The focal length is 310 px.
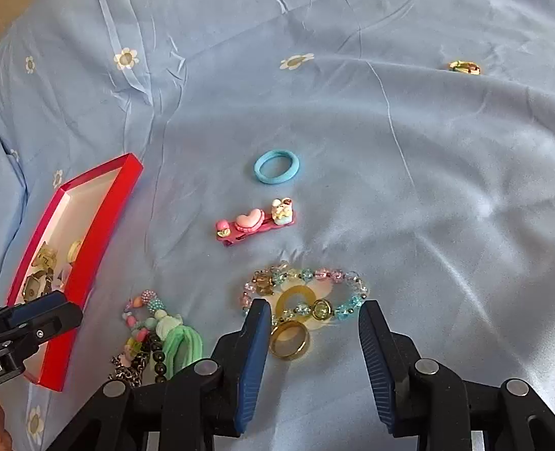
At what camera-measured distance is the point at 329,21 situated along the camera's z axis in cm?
35.1

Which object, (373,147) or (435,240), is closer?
(435,240)

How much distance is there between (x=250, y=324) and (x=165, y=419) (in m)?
0.048

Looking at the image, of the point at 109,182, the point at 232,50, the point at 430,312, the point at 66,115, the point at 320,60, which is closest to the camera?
the point at 430,312

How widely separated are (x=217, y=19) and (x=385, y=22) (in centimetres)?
26.6

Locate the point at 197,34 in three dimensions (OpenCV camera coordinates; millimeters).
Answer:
(-139, -310, 435)

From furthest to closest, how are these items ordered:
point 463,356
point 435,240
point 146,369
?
point 146,369 > point 435,240 > point 463,356

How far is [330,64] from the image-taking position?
0.306 metres

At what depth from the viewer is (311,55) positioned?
34.6 centimetres

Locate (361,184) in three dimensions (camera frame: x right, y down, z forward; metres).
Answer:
(0.055, -0.027, 0.200)

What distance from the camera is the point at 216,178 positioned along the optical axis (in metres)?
0.290

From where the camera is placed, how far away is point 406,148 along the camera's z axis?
19.4 centimetres

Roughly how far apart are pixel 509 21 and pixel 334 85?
0.246m

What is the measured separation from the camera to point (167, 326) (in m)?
0.184

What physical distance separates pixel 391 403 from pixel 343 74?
29.4 centimetres

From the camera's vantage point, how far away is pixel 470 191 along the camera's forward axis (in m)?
0.158

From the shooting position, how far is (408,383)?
70 millimetres

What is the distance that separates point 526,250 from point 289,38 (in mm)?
394

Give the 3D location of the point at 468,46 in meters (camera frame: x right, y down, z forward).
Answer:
(0.191, -0.187, 0.240)

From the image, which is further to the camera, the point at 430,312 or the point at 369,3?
the point at 369,3

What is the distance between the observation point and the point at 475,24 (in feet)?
0.836

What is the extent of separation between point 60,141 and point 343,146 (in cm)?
66.8
